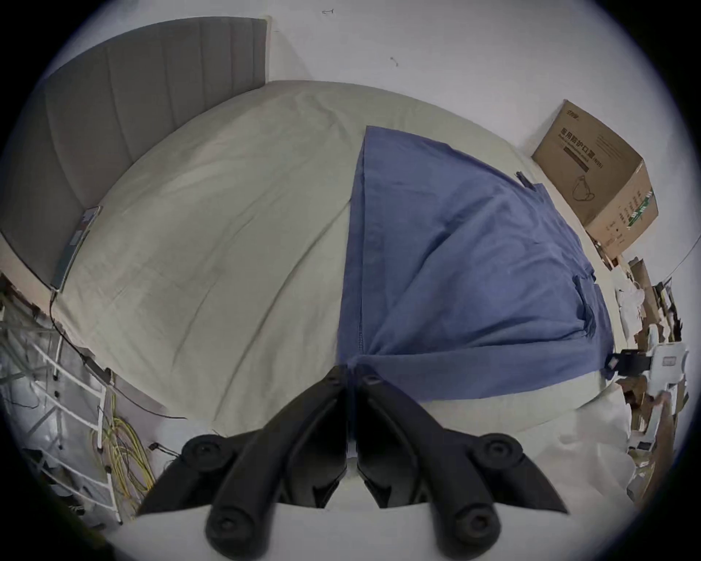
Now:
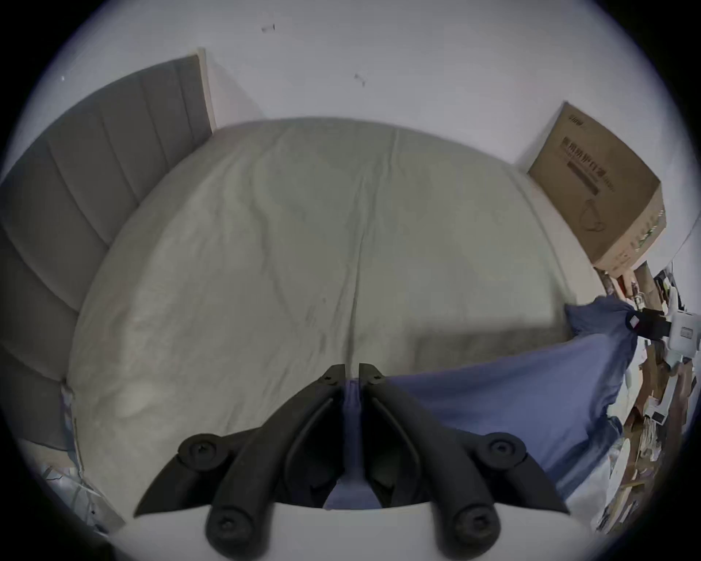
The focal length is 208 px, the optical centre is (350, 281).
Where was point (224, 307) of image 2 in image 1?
[302, 136]
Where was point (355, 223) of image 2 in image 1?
[390, 126]
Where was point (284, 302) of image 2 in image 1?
[346, 139]
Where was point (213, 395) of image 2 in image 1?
[285, 165]
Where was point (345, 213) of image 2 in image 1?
[383, 122]
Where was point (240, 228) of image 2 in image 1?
[311, 115]
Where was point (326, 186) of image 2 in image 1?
[369, 111]
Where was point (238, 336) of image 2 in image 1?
[312, 145]
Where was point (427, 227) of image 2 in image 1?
[438, 140]
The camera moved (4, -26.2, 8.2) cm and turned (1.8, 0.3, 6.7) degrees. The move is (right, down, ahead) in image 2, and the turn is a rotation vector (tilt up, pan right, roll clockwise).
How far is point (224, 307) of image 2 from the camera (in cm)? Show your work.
Match in image 1: (302, 136)
Lens distortion: too large to triangulate
Estimated depth ≈ 22.3 cm
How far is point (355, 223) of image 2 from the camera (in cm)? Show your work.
Match in image 1: (390, 126)
Lens distortion: too large to triangulate
Estimated depth ≈ 31.5 cm
